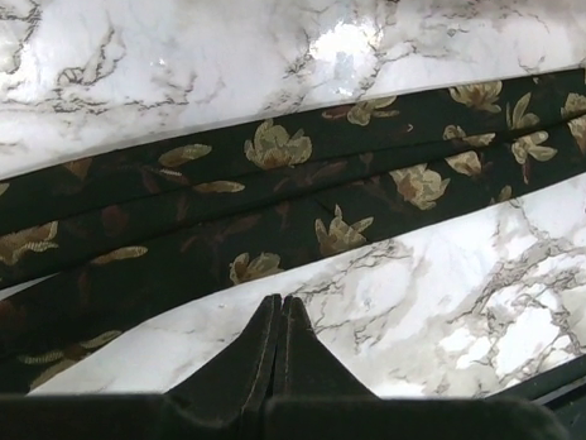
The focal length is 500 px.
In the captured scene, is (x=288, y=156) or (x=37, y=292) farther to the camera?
(x=288, y=156)

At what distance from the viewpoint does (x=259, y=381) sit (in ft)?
0.276

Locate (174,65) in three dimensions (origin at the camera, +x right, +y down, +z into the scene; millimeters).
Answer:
(-45, -58, 191)

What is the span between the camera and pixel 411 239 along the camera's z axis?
25.5 centimetres

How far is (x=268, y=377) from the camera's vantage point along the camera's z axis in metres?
0.086

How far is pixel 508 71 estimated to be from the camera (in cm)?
26.4

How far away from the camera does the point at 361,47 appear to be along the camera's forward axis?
0.736 ft

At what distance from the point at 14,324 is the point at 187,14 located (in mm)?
125

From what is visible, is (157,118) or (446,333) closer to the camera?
(157,118)

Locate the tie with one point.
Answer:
(339, 191)

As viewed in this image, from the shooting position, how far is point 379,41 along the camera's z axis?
0.228m

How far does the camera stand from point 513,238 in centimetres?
28.8

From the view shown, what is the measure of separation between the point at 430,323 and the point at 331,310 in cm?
6.6

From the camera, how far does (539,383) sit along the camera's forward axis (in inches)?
12.76

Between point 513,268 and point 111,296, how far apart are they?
0.228 m

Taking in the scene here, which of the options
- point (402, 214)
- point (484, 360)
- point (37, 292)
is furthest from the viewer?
point (484, 360)

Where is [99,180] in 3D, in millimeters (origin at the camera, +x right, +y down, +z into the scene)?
(-70, -14, 182)

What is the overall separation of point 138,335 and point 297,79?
12.6cm
